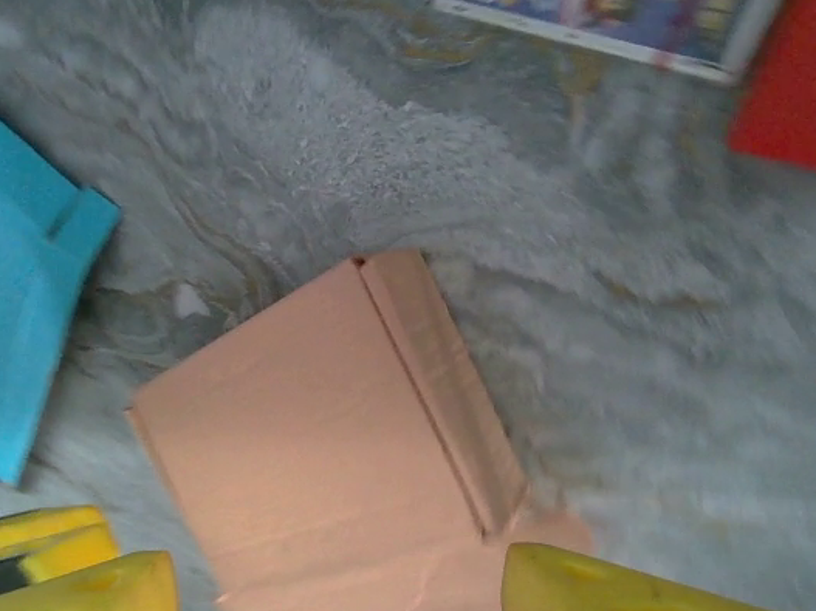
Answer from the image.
How far across, left or right, is the printed card at (610, 13) from the jaws?
a: 76 millimetres to the left b: 76 millimetres to the right
b
what's the forward distance to the printed card at (610, 13) from the fingertips along the approach axis
a: 179 millimetres b: 118 millimetres
b
In the wrist-mounted camera's picture, how far above or below the tool's aim does the printed card at (610, 13) appear?
a: 85 millimetres down b: 85 millimetres up
b
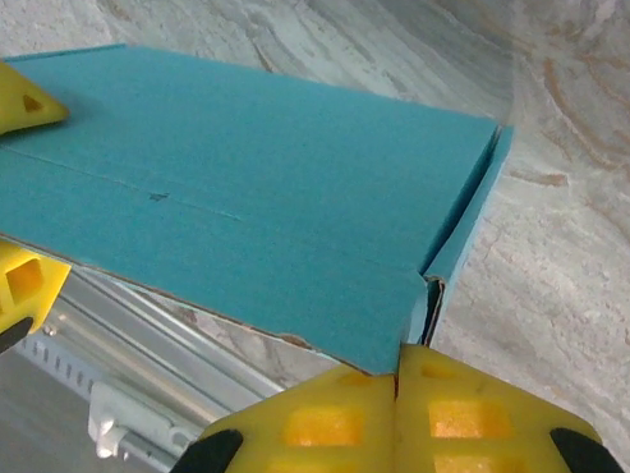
How far across, left or right, is the wide teal lid at (237, 211) from the jaws?
a: 35 millimetres to the right b: 35 millimetres to the left
b
what's the forward distance to the wide teal lid at (237, 211) from the fingertips along the approach axis
a: 30 millimetres b: 53 millimetres
a
In the wrist-mounted camera's picture, how far above or below the tool's aim does the wide teal lid at (237, 211) appear?
19 millimetres up
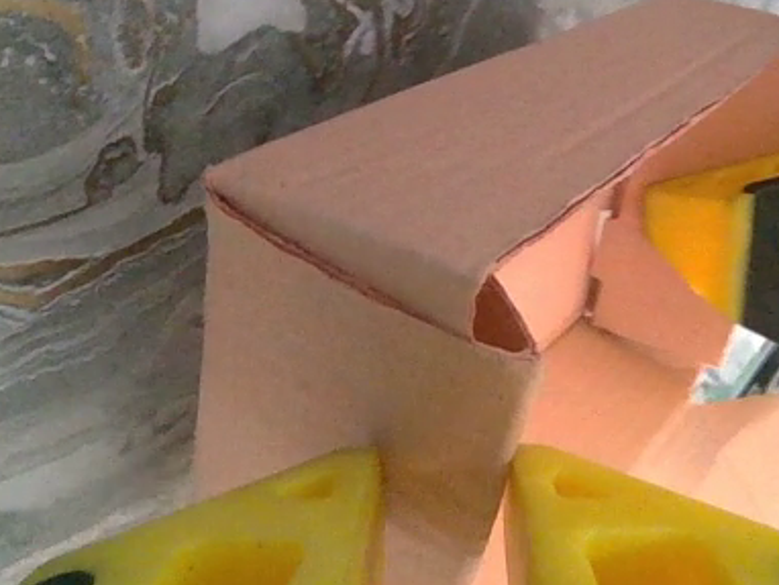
what's the forward distance to the box at (439, 213) from the fingertips along the approach axis
8 millimetres
In the wrist-mounted camera's picture, how far above or below the tool's aim does the box at (439, 213) appear?
a: 32 millimetres down b: 32 millimetres up
b
